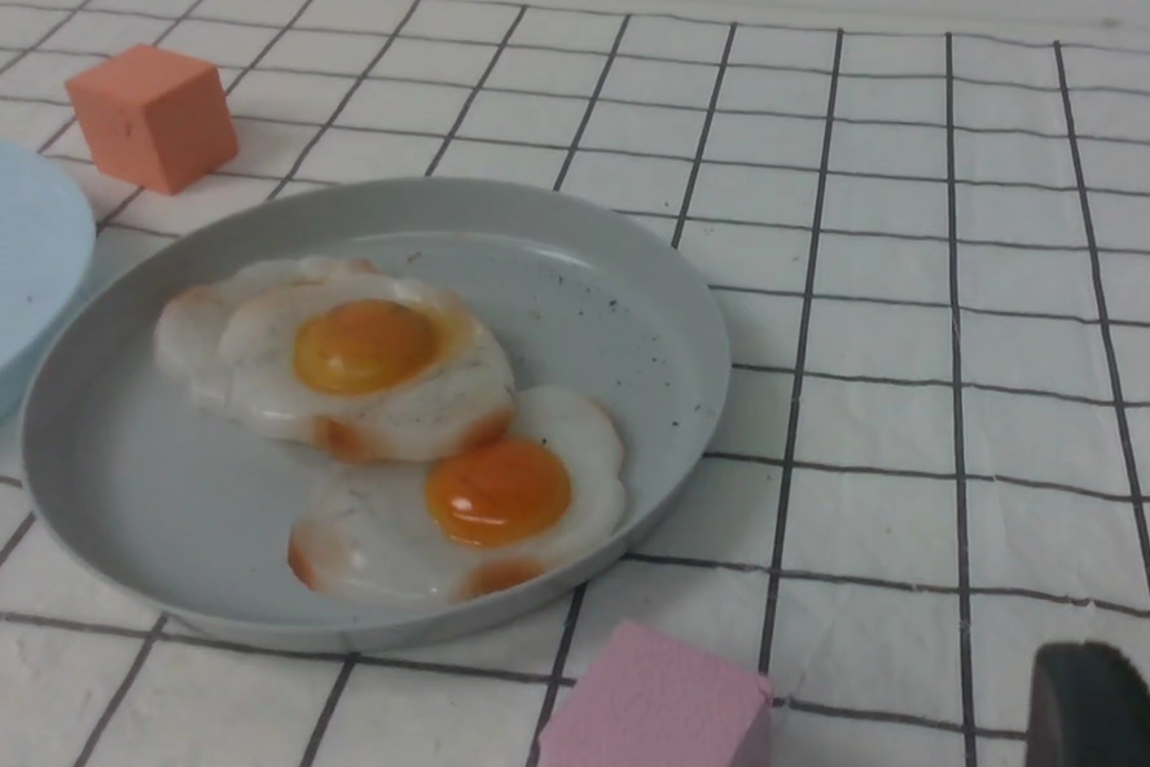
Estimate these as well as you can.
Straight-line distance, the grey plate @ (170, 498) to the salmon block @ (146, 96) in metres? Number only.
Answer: 0.168
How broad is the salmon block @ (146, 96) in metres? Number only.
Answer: 0.050
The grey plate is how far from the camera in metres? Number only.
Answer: 0.311
